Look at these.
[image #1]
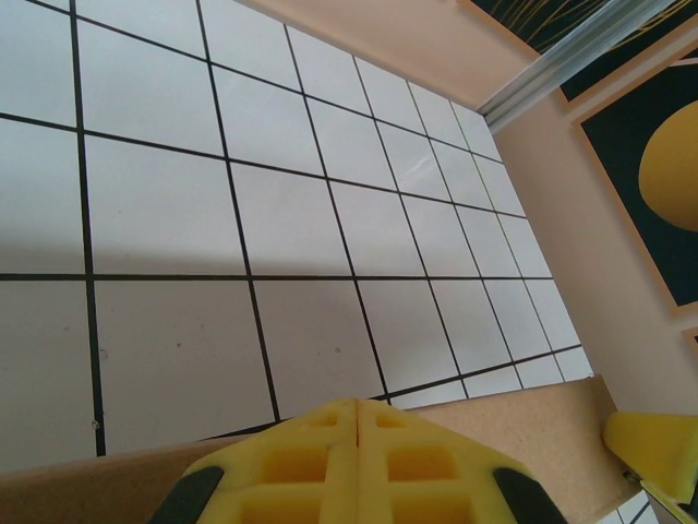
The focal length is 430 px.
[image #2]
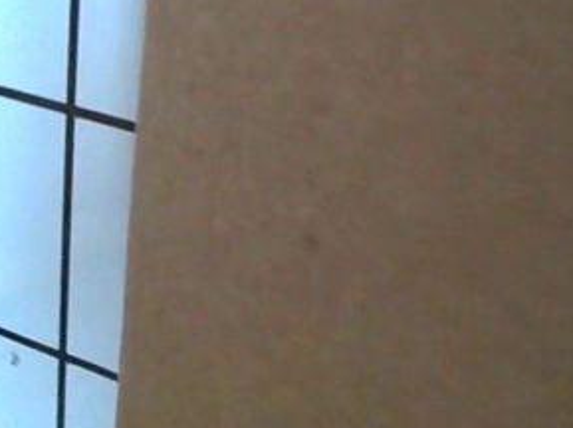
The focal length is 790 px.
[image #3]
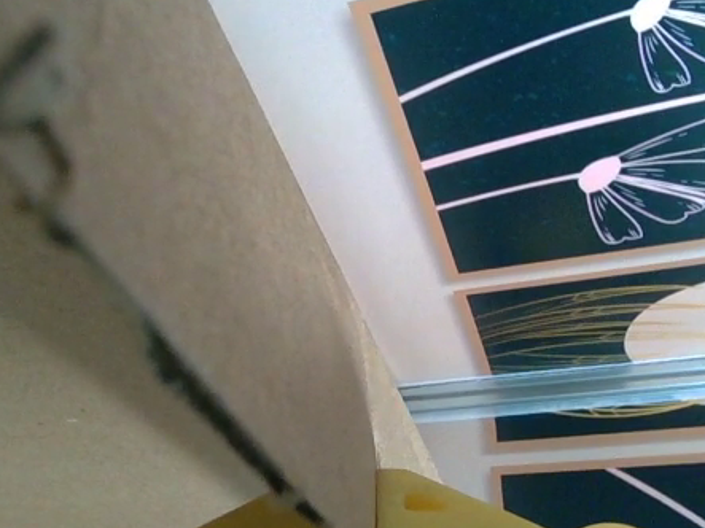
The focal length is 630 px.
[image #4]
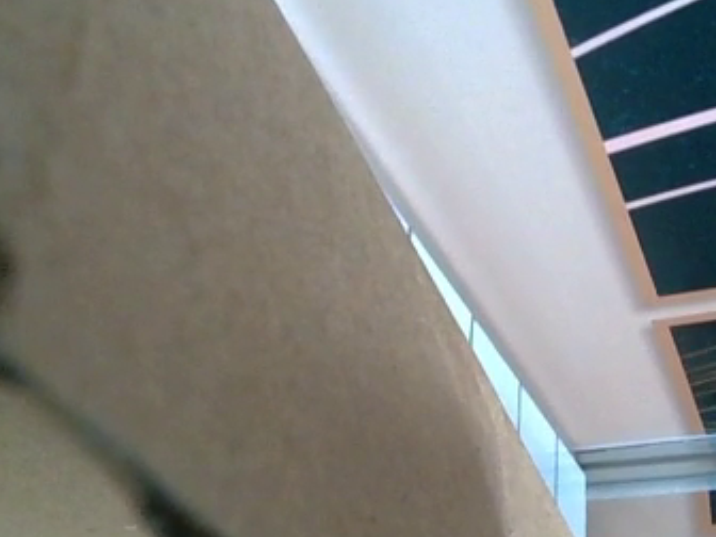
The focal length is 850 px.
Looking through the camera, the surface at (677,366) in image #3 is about 770 millimetres away.
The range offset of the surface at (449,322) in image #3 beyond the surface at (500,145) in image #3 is 229 millimetres.
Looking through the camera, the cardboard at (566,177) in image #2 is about 54 millimetres away.
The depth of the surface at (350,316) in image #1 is 349 millimetres.
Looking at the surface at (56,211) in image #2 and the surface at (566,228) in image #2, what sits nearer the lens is the surface at (566,228) in image #2.
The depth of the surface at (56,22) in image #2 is 273 millimetres.
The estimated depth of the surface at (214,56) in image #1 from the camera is 375 millimetres.
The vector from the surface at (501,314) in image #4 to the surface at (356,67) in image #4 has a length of 252 millimetres.
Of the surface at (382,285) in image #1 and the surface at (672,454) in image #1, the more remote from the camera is the surface at (382,285) in image #1.
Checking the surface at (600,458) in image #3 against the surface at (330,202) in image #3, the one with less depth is the surface at (330,202) in image #3.
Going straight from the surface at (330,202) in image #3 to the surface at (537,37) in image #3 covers 214 millimetres.
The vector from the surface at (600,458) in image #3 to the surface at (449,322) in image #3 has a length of 268 millimetres.
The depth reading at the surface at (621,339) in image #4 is 640 millimetres.
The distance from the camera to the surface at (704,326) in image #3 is 703 millimetres.
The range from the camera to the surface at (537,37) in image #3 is 402 millimetres.
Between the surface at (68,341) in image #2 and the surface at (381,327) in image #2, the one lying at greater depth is the surface at (68,341) in image #2.
